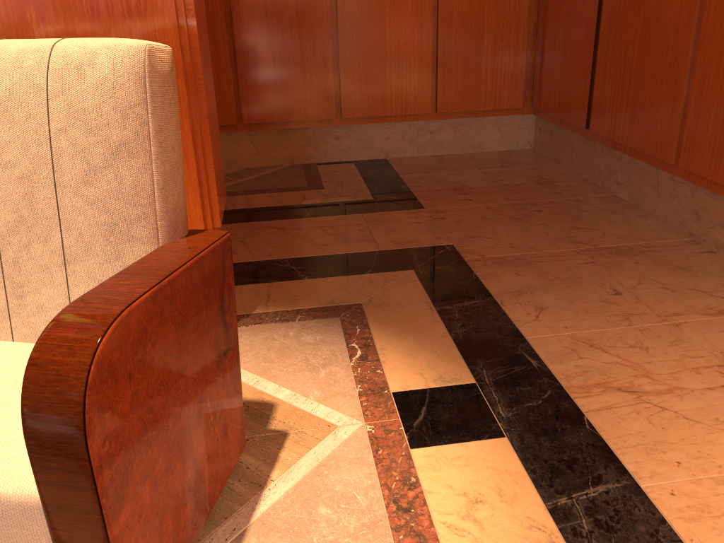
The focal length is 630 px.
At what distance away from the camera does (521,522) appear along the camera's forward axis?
1301 mm

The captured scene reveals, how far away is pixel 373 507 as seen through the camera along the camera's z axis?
1353mm

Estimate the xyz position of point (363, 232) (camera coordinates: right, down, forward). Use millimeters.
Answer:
(5, -63, 2911)

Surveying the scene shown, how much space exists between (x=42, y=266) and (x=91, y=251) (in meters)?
0.12

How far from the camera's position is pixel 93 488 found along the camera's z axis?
90cm

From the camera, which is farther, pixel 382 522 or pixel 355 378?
pixel 355 378

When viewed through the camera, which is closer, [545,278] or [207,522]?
[207,522]

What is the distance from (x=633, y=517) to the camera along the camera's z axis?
4.28ft

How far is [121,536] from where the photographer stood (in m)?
0.96

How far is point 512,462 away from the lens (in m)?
1.47

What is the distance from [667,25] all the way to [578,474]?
6.96ft

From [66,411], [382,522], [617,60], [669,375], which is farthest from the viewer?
[617,60]

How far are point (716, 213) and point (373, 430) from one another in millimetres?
1838

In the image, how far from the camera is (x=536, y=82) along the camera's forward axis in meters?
4.07

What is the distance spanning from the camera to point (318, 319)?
2142mm

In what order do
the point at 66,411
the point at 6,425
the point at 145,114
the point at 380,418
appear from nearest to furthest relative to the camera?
the point at 66,411 → the point at 6,425 → the point at 145,114 → the point at 380,418

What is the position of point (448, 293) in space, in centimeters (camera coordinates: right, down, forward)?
(32, 17, 230)

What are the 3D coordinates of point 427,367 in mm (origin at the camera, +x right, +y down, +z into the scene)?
(193, 357, 1852)

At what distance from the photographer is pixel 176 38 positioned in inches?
66.7

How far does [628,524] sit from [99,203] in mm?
1246

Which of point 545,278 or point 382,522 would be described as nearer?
point 382,522

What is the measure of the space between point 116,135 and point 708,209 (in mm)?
2396

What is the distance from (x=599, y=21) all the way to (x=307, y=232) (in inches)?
75.7
